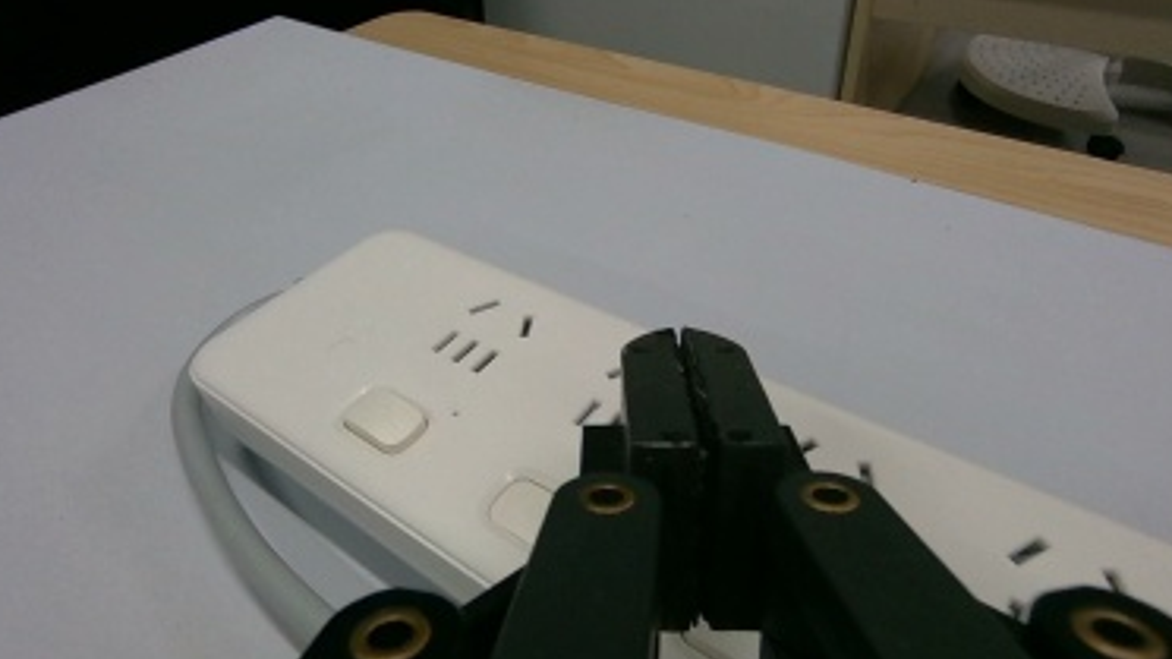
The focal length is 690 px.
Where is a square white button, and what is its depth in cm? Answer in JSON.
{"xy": [385, 420], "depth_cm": 14.2}
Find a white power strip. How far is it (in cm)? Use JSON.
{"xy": [411, 383], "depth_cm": 15.2}
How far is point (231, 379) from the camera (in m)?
0.16
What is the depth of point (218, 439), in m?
0.18
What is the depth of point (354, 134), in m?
0.31
